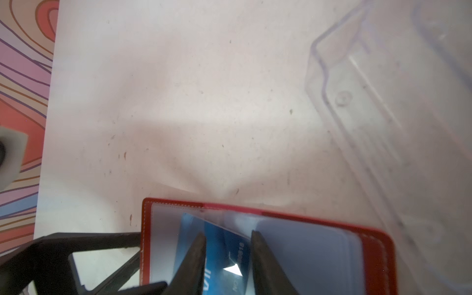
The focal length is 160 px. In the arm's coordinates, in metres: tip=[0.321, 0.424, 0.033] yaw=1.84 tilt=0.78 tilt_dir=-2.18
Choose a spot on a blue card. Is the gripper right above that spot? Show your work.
Blue card: at (230, 255)
Spot straight below the gripper: (233, 234)
Gap right in the picture ≈ -0.002 m
Gap up in the picture ≈ -0.012 m
Picture right, in the arm's axes = (cos(yaw), sin(yaw)) = (cos(1.84), sin(1.84)) = (-0.266, 0.964)
Picture up, in the arm's axes = (-sin(yaw), cos(yaw)) = (-0.964, -0.266)
Move = gap right × picture right + gap up × picture up = -0.002 × (-0.266, 0.964) + (-0.012) × (-0.964, -0.266) = (0.012, 0.001) m
Target = tip + move = (0.321, 0.424) + (0.012, 0.001) = (0.333, 0.425) m
Length of the move = √(0.012² + 0.001²) = 0.012 m
Lined up (within 0.02 m)? 0.012 < 0.02, so yes
